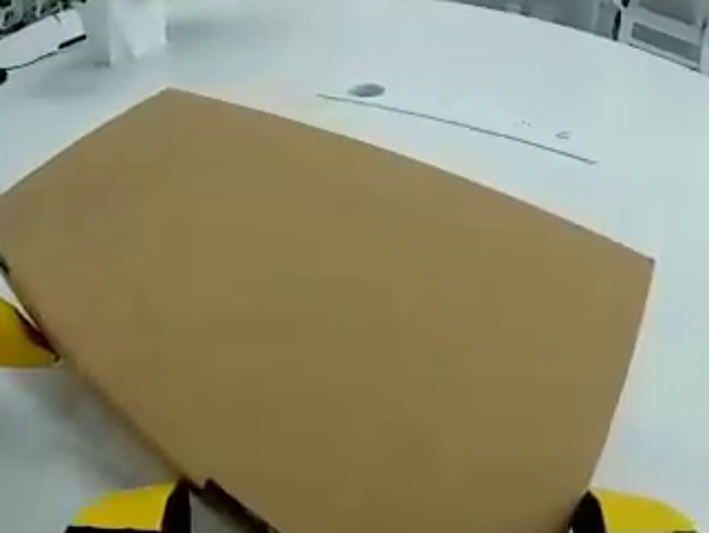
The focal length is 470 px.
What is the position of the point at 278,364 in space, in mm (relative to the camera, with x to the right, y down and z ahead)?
(-21, 27, 128)

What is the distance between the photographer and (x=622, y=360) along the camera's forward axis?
0.414 ft

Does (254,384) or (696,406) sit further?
(696,406)

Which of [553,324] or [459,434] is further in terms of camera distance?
[553,324]

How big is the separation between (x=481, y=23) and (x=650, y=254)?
0.66 m

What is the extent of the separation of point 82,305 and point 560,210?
0.33m

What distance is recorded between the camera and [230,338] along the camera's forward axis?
0.13m

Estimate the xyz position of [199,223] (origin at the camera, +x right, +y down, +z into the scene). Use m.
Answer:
(-0.060, -0.017, 0.172)

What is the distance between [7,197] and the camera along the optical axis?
208 mm

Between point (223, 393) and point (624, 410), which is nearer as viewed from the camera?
point (223, 393)

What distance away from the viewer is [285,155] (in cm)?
20.0

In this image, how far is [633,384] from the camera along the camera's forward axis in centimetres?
22.4

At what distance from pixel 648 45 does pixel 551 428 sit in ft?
8.05

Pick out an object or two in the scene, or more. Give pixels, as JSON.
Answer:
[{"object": "cable", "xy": [1, 75]}]

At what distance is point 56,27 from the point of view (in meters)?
1.07

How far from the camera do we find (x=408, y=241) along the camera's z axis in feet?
0.52

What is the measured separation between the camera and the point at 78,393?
22.2 cm

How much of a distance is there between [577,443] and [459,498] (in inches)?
1.50
